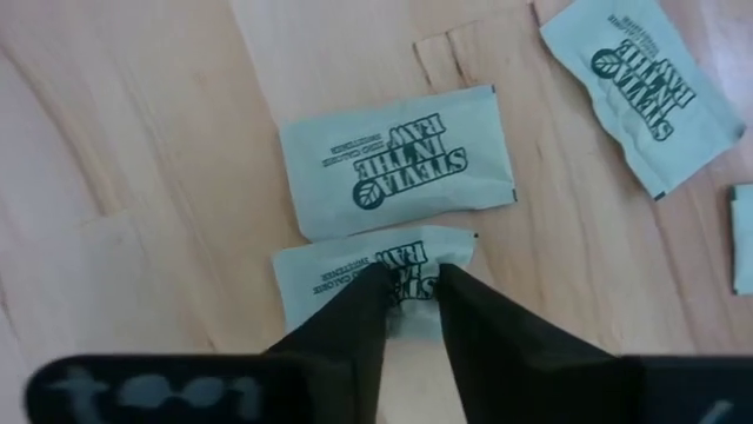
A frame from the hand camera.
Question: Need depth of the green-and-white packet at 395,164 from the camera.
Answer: About 3.7 inches.

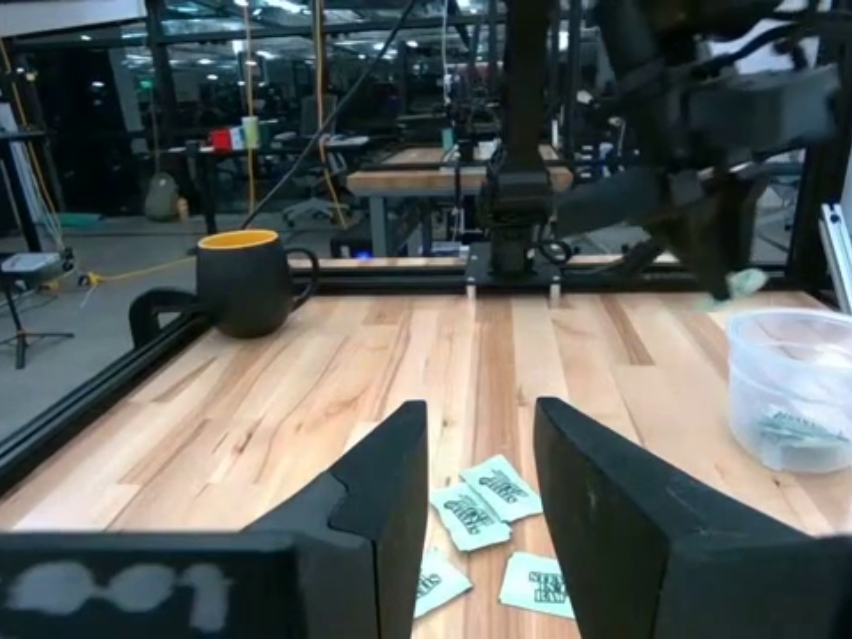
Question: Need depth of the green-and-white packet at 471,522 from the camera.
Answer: About 13.7 inches.

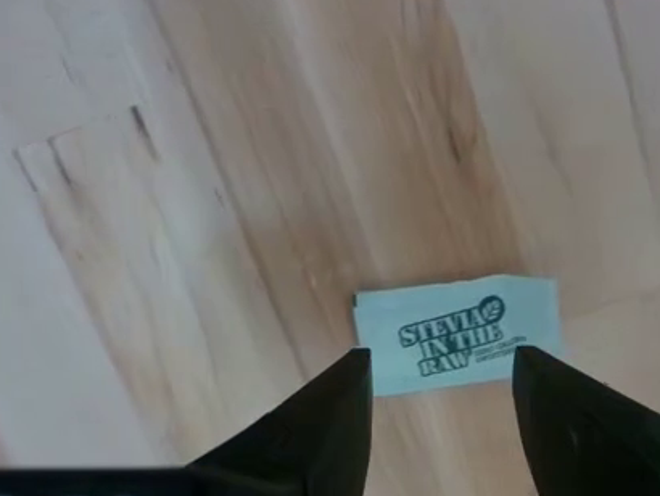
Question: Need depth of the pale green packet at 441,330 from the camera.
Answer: About 6.4 inches.

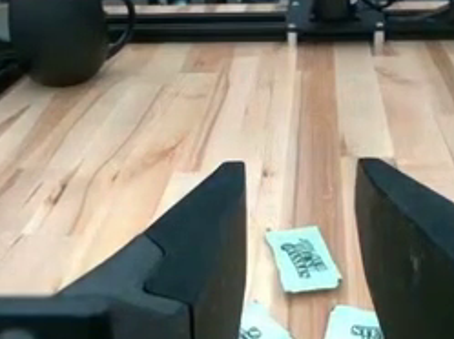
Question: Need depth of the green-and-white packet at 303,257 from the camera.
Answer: About 14.3 inches.

